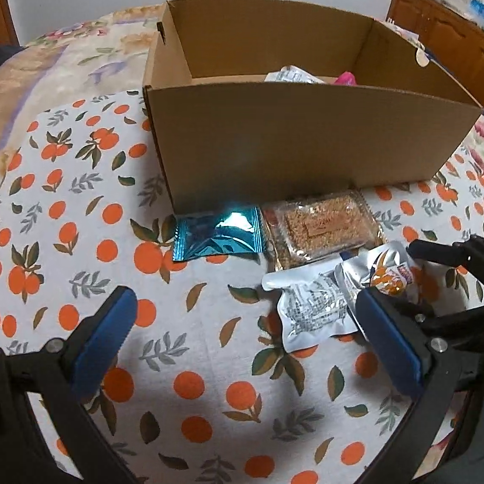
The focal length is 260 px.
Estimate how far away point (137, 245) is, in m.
0.200
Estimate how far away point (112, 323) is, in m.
0.088
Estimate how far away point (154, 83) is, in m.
0.123
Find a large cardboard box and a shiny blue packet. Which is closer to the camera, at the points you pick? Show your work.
Large cardboard box: pixel (235, 137), depth: about 15.3 cm
Shiny blue packet: pixel (233, 231), depth: about 20.0 cm
Depths: 15.3 < 20.0
Closer to the camera: large cardboard box
